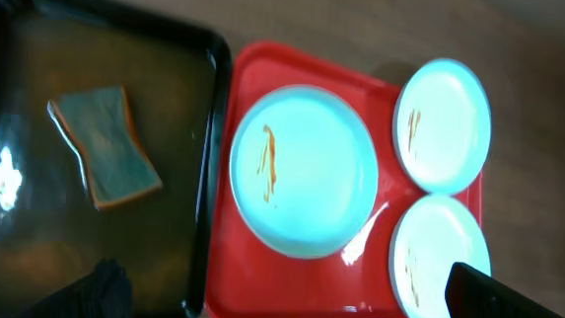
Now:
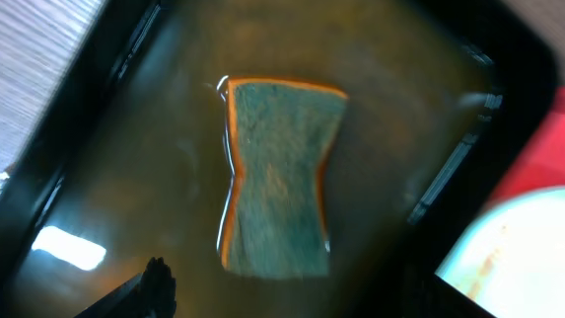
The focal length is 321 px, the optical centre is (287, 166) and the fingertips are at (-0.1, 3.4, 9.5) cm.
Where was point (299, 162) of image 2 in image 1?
[111, 127]
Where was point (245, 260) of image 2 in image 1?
[105, 193]
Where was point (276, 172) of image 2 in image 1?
[98, 134]
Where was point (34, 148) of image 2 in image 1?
out of view
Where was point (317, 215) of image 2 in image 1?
[137, 152]
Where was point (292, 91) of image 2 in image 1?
[89, 93]
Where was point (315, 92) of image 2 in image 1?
[103, 89]
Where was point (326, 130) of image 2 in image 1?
[118, 105]
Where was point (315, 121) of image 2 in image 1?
[109, 103]
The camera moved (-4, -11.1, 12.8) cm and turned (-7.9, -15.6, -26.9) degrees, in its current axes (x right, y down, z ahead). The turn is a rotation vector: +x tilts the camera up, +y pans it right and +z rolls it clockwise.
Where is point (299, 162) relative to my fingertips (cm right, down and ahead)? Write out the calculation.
Match in image 1: (111, 127)
Lens distortion: small
With the camera's turn undone = (111, 127) rotated by (7.9, 15.6, 26.9) degrees = (248, 35)
Shift in y = 35 - 162 = -127 px
Pixels from centre = 35 - 166 = -131 px
Depth = (focal length * move down - pixels from centre * move ahead) / shift = (321 * (-11.1) - (-131) * 12.8) / (-127) = (-3563.1 - (-1676.8)) / (-127) = -1886.3 / (-127) = 14.9 cm
Right of the camera = (x - centre x) * depth / focal length = (299 - 287) * 14.9 / 321 = 0.6 cm
Down from the camera = (y - centre y) * depth / focal length = (162 - 166) * 14.9 / 321 = -0.2 cm
Offset = (right, down, depth) - fingertips = (0.6, -0.2, 14.9) - (-0.1, 3.4, 9.5) = (0.7, -3.6, 5.4) cm
If I closed now, would that point be between the fingertips? no
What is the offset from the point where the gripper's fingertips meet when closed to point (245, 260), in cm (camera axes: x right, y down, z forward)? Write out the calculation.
Match in image 1: (105, 193)
Lens distortion: small
With the camera's turn undone = (105, 193) rotated by (7.9, 15.6, 26.9) degrees = (219, 91)
Shift in y = 91 - 260 = -169 px
Pixels from centre = 91 - 166 = -75 px
Depth = (focal length * move down - pixels from centre * move ahead) / shift = (321 * (-11.1) - (-75) * 12.8) / (-169) = (-3563.1 - (-960)) / (-169) = -2603.1 / (-169) = 15.4 cm
Right of the camera = (x - centre x) * depth / focal length = (245 - 287) * 15.4 / 321 = -2.0 cm
Down from the camera = (y - centre y) * depth / focal length = (260 - 166) * 15.4 / 321 = 4.5 cm
Offset = (right, down, depth) - fingertips = (-2.0, 4.5, 15.4) - (-0.1, 3.4, 9.5) = (-1.9, 1.1, 5.9) cm
If I closed now, would that point be between the fingertips? no
